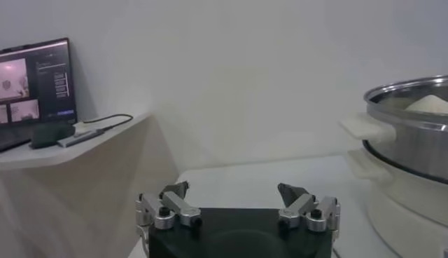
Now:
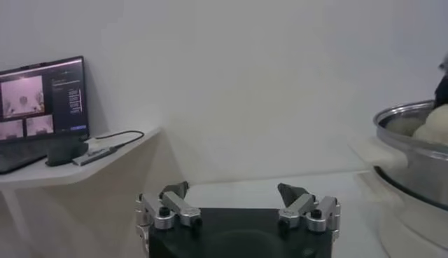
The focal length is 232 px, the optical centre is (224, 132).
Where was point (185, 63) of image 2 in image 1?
[175, 45]
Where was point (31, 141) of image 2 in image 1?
[16, 127]
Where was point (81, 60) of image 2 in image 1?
[66, 42]
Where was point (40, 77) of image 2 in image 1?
[23, 60]
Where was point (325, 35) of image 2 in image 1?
[318, 16]
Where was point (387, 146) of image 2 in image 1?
[377, 121]
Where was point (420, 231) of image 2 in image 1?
[407, 204]
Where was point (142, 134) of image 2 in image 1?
[131, 117]
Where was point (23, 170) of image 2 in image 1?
[6, 153]
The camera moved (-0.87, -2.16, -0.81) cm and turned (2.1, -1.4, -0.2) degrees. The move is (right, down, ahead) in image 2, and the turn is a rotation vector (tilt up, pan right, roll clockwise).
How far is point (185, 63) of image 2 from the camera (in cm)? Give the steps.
In image 1: (175, 45)
Lens distortion: small
Corrected for the turn = (175, 45) rotated by (-2.1, 1.4, 0.2) degrees = (182, 55)
Disparity in y = 55 - 63 = -8 px, too small to triangulate
Estimated depth: about 67.2 cm
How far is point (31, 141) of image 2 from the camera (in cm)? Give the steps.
In image 1: (16, 127)
Lens distortion: small
Corrected for the turn = (16, 127) rotated by (-2.1, 1.4, 0.2) degrees = (26, 135)
Disparity in y = 135 - 141 = -6 px, too small to triangulate
Estimated depth: about 73.9 cm
